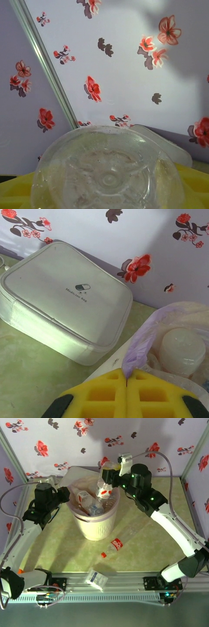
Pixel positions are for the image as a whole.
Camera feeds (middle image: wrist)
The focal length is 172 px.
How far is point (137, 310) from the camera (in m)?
0.61
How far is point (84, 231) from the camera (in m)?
0.43
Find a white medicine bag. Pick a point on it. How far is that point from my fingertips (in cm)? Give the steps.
Where the fingertips would meet: pixel (126, 367), depth ≈ 9.5 cm
White medicine bag: pixel (64, 300), depth ≈ 35.2 cm
Forward = object depth − fingertip depth = 35.2 − 9.5 = 25.7 cm
Right of the fingertips ≈ -12.6 cm
Down from the fingertips ≈ -5.6 cm
Straight-line distance = √(forward² + right² + down²) = √(25.7² + (-12.6)² + (-5.6)²) = 29.2 cm
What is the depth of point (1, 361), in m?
0.32
